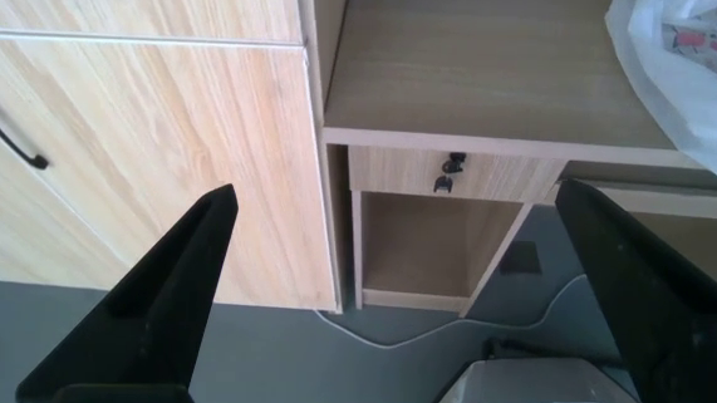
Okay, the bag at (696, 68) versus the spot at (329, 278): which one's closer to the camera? bag at (696, 68)
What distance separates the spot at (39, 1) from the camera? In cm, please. 34.5
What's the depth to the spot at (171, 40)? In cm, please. 35.7
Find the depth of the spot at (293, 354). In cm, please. 89.7
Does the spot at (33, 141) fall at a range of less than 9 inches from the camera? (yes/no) no
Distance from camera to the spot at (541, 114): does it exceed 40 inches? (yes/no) no
